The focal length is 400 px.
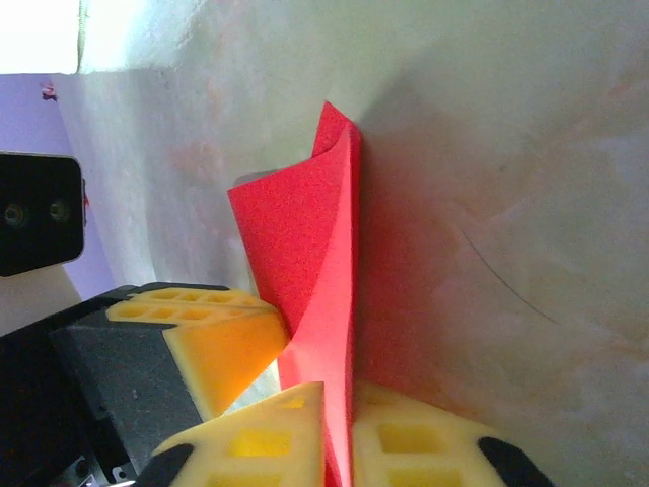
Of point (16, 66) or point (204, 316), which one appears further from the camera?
point (16, 66)

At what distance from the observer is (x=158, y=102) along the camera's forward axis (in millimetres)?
198

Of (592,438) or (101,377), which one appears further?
(101,377)

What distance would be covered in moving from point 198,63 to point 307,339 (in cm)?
11.0

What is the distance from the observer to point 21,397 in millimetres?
123

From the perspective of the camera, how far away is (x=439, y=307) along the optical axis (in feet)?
0.278

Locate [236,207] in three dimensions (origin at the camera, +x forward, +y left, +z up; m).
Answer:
(0.147, 0.034, 0.014)

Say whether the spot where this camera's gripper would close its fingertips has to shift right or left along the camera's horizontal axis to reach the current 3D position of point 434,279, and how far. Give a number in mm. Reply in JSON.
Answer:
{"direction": "right", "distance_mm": 21}

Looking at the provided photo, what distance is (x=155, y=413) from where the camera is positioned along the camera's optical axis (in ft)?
0.421

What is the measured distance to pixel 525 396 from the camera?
73 mm

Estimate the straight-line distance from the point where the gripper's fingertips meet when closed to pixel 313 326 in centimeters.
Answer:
3.6

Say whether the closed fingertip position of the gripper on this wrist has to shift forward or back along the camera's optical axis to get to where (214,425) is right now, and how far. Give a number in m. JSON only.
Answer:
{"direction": "back", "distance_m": 0.023}

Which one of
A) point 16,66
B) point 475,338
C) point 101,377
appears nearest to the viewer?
point 475,338

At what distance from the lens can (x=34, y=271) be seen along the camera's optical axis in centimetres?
14.6

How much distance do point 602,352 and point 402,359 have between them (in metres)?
0.048

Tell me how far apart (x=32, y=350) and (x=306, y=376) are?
9.1 centimetres

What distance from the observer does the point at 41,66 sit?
33.2 centimetres

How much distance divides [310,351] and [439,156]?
0.270 ft

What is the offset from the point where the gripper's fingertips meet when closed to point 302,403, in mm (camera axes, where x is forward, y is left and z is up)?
(-15, 7, 5)

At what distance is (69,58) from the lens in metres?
0.332

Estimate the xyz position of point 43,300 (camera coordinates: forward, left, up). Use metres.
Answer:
(0.149, 0.108, -0.022)

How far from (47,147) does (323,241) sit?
700mm

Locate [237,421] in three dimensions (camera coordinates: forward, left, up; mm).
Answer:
(72, 16, -32)

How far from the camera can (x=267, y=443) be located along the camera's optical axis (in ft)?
0.235

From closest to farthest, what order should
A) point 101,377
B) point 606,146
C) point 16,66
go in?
1. point 606,146
2. point 101,377
3. point 16,66

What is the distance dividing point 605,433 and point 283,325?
0.100 meters
